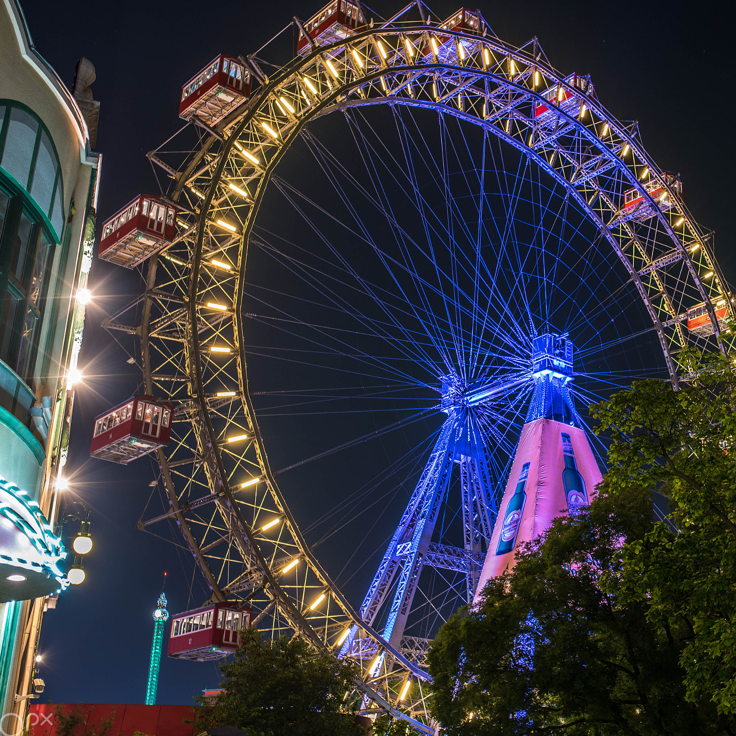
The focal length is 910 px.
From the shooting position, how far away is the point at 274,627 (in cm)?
2932

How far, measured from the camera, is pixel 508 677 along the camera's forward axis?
1852cm

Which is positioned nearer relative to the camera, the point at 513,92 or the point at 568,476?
the point at 568,476

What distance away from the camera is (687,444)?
16576 millimetres

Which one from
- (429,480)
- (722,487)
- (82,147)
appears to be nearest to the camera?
(82,147)

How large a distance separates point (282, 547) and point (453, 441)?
8374 millimetres

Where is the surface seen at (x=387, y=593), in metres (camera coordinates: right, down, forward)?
(0.77, 9.06, 36.80)

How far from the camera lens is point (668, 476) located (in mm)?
15993

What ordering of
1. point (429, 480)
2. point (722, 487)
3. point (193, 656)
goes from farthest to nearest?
1. point (429, 480)
2. point (193, 656)
3. point (722, 487)

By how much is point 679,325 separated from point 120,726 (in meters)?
31.3

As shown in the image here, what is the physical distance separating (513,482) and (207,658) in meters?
12.1

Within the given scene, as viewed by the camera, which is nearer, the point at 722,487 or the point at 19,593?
the point at 19,593

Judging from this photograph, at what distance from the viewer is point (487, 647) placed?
19.4m

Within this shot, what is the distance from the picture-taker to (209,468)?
3021 centimetres

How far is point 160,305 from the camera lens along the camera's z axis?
3039 cm

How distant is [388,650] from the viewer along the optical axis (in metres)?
33.7

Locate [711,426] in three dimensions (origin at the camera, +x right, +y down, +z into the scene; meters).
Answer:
(6.30, 1.06, 16.92)

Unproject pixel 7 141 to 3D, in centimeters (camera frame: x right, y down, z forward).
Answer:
(-407, -255, 1023)

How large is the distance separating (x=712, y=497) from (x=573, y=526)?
4.66 meters

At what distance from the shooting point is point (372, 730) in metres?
25.2

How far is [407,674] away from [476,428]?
31.7 feet

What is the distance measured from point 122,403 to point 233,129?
978cm

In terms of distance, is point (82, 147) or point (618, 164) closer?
point (82, 147)
